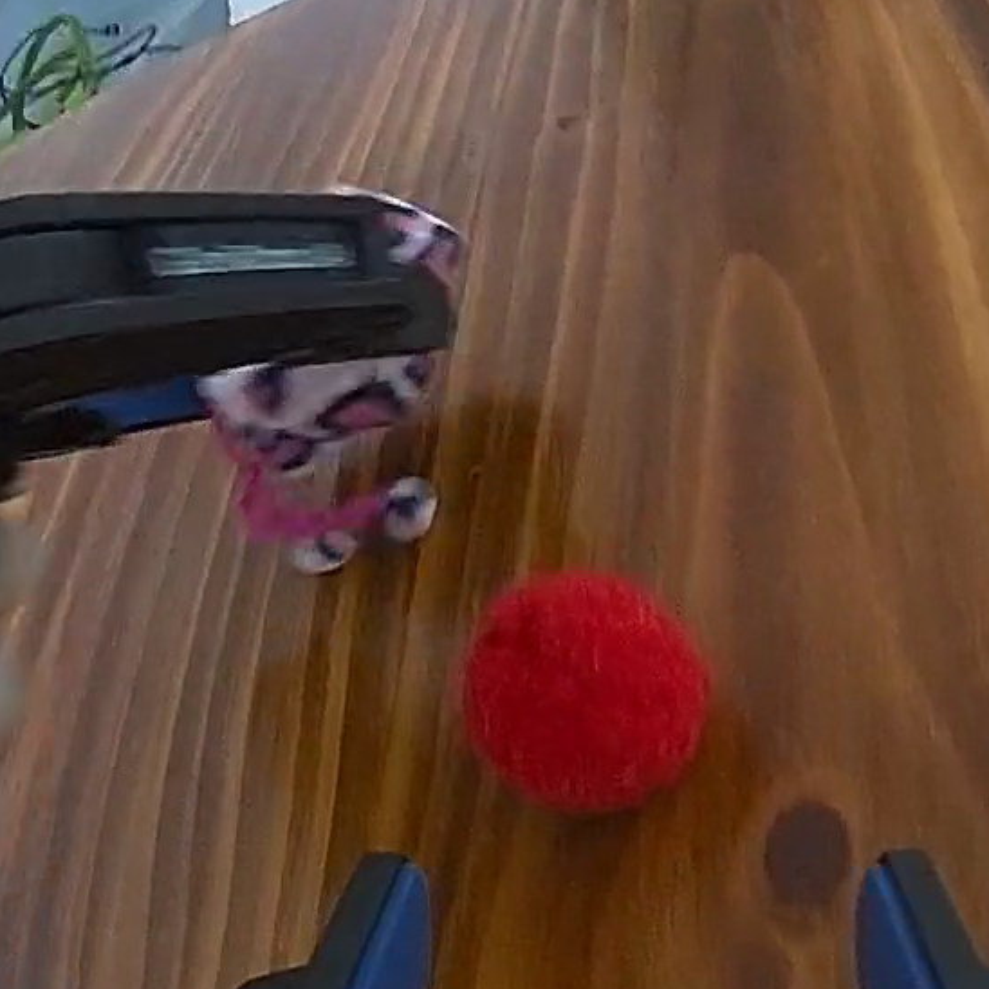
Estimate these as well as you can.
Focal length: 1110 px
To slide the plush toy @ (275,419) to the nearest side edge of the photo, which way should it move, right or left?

left

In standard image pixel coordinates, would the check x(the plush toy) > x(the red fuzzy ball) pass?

no

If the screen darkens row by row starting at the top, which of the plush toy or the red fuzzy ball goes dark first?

the plush toy

